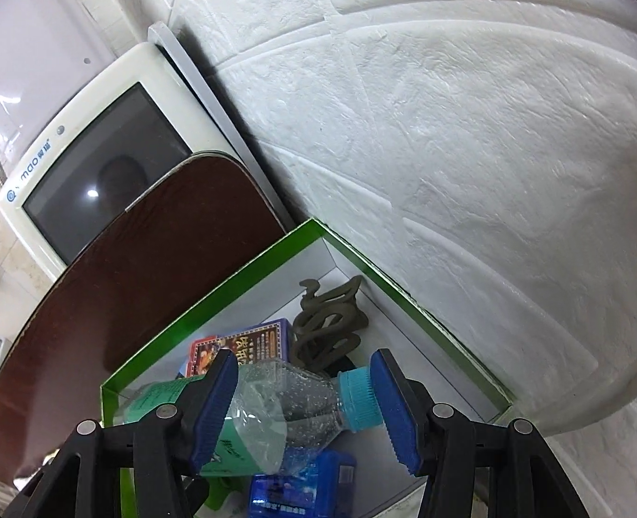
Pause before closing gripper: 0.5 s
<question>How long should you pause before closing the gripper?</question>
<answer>You should pause for 0.5 s before closing the gripper.</answer>
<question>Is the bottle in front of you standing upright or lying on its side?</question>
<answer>The bottle is lying on its side.</answer>
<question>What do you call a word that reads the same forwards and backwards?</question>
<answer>A word that reads the same in both directions is called a palindrome.</answer>
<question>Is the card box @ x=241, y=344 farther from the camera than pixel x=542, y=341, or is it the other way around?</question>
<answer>The card box @ x=241, y=344</answer>
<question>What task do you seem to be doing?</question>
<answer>Picking up or placing a bottle</answer>
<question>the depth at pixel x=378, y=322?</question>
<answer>Approx. 8.7 in</answer>
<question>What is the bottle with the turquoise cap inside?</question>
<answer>A green-edged box</answer>
